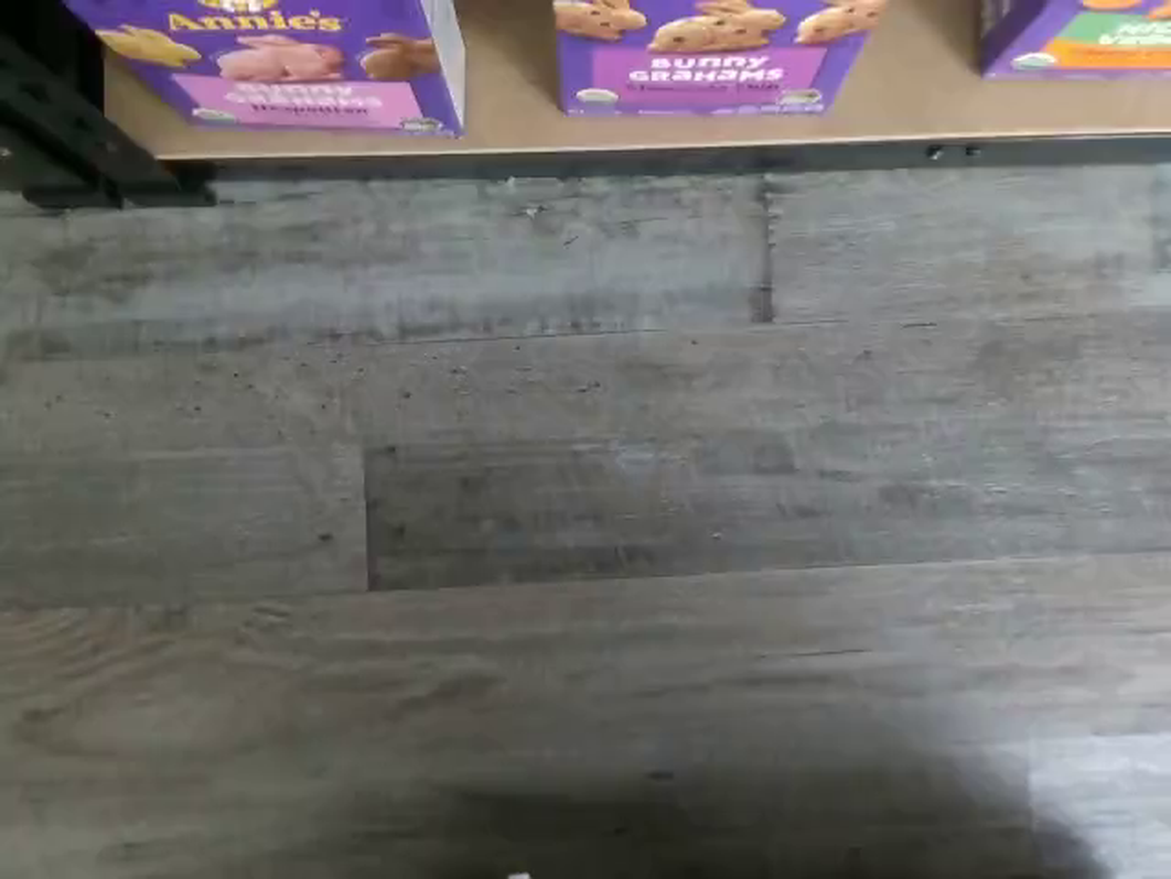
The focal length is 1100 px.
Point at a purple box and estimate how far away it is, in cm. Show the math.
Position in the image: (635, 55)
Edge pixels: (560, 57), (855, 57)
Size in pixels = 855 - 560 = 295 px
Real size ~ 13.4 cm
Distance = focal length * real size / size in pixels = 1100 * 13.4 / 295 = 50.0 cm
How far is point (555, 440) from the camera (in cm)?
63.4
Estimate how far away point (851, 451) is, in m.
0.634
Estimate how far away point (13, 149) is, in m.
0.553
